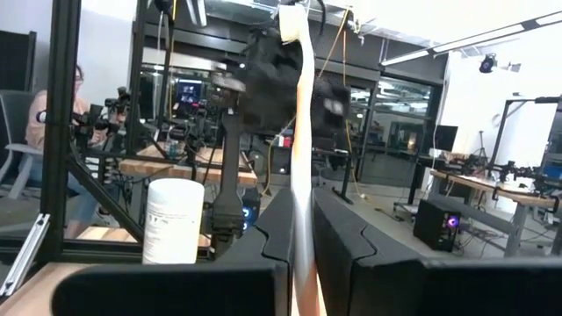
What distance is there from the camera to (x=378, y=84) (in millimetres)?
5362

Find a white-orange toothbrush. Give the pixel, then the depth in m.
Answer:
(303, 105), 0.125 m

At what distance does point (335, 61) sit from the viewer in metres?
5.207

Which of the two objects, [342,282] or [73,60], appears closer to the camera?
[342,282]

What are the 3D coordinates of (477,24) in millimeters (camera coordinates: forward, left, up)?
(4073, -2858, 1884)

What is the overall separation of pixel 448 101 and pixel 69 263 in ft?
19.364

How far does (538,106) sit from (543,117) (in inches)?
6.30

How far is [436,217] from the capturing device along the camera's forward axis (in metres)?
3.270

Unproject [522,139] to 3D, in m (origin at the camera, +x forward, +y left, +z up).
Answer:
(3.772, -3.245, 0.207)

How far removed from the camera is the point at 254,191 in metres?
2.594

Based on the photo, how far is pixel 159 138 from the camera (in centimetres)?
252.6

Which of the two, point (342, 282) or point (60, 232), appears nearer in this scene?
point (342, 282)

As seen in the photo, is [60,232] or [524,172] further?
[524,172]

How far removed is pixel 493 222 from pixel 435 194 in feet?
2.624

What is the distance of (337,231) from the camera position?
7.9 cm

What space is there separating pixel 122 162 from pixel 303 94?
1695 millimetres

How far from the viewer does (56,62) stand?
1.812 ft

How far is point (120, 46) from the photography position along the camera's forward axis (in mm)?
3609
